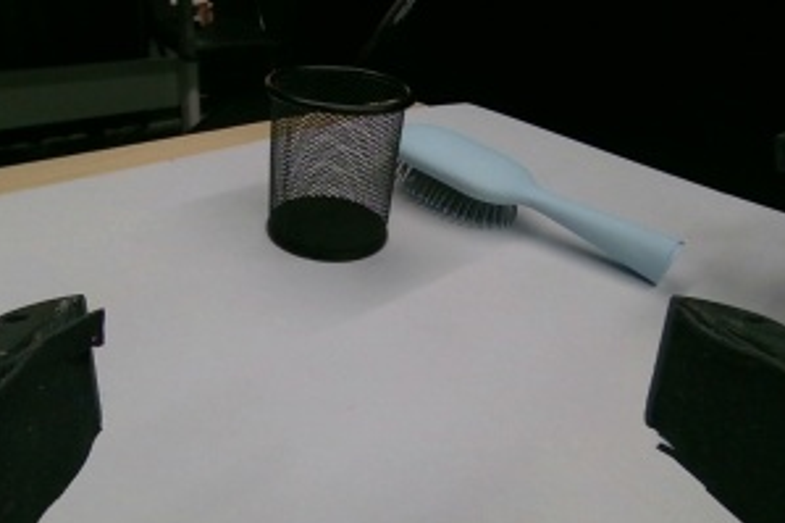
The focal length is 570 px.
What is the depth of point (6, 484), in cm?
6.9
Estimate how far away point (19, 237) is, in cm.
35.5
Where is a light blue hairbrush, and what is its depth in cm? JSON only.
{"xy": [466, 180], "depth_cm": 40.4}
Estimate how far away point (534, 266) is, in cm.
38.5
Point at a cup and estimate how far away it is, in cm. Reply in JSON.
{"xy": [350, 193], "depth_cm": 34.0}
